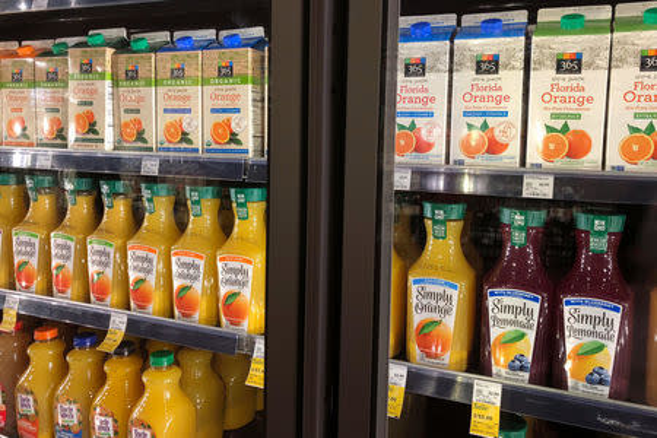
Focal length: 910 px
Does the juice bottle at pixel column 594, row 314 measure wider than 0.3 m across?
No.
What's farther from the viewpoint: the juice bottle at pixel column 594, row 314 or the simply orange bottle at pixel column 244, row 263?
simply orange bottle
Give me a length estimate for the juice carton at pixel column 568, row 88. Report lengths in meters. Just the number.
0.24
